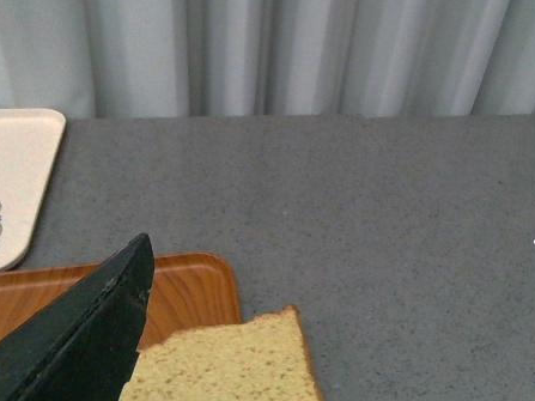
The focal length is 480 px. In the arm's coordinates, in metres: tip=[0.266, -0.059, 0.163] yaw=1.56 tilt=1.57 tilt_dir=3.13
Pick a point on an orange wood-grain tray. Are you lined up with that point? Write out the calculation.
Orange wood-grain tray: at (194, 293)
Spot straight below the gripper: below the image
Offset right in the image ~ -0.073 m
Offset up in the image ~ 0.209 m
Image right, in the arm's axes = (cos(yaw), sin(yaw)) = (cos(1.56), sin(1.56)) = (0.011, 1.000)
Image up, in the arm's axes = (-sin(yaw), cos(yaw)) = (-1.000, 0.011)
Move = offset right * image right + offset up * image up = -0.073 * (0.011, 1.000) + 0.209 * (-1.000, 0.011) = (-0.210, -0.071) m
Goal = tip + move = (0.266, -0.059) + (-0.210, -0.071) = (0.056, -0.130) m
Distance to move = sqrt((-0.210)**2 + (-0.071)**2) = 0.222 m
Lined up (within 0.02 m)? 0.222 >= 0.02, so no
